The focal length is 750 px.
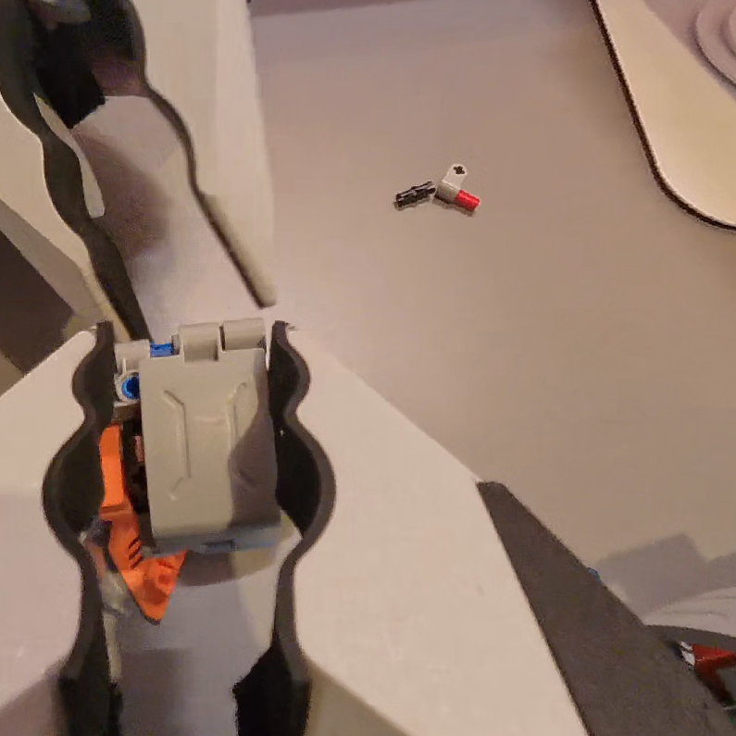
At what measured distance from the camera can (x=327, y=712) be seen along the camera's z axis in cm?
7.0

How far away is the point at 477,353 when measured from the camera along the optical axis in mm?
286

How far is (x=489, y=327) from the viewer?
29.5cm

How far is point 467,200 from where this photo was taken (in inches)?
12.55

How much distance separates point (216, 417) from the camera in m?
0.132

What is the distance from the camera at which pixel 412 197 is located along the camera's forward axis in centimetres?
31.5
